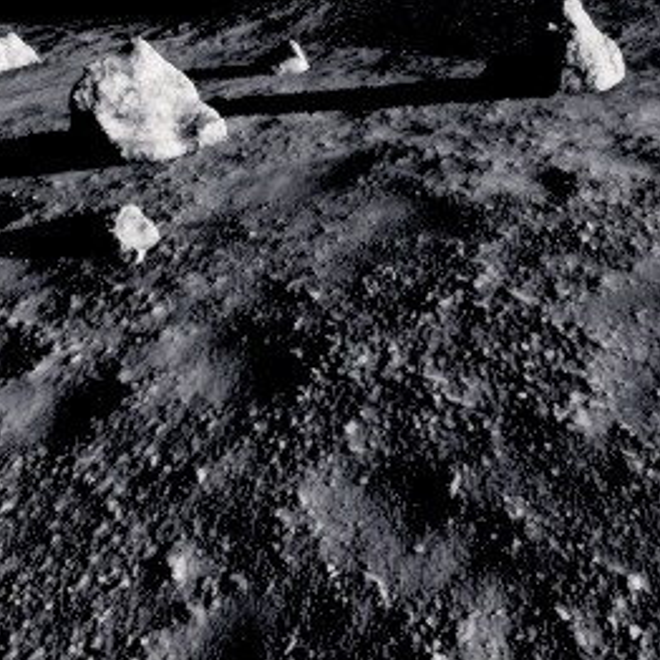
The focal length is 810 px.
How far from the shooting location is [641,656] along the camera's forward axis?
101 inches

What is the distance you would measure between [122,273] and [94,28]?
18644 millimetres

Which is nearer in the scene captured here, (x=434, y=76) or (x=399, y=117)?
(x=399, y=117)

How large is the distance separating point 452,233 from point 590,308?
1486mm

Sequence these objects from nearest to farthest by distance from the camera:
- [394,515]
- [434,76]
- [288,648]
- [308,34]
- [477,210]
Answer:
[288,648] → [394,515] → [477,210] → [434,76] → [308,34]

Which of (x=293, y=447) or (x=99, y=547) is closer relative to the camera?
(x=99, y=547)

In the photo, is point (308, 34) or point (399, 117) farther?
point (308, 34)

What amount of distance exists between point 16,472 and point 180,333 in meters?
1.36

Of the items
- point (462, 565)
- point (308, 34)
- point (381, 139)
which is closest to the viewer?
point (462, 565)

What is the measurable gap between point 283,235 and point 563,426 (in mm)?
3163

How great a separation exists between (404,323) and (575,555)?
6.58ft

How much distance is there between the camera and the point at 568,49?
9404mm

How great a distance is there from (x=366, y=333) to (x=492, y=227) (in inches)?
62.3

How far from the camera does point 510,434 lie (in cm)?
367

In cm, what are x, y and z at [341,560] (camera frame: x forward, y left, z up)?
(318, -6, -91)

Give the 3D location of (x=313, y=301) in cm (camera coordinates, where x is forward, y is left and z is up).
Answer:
(517, 8, 18)

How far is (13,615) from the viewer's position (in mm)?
3244

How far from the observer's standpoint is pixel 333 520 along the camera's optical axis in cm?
339

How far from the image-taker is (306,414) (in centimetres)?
408

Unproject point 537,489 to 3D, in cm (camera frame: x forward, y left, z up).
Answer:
(332, -89, -67)

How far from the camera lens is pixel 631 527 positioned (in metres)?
3.05

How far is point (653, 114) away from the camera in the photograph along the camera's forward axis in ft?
26.9

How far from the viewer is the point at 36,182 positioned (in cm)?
837
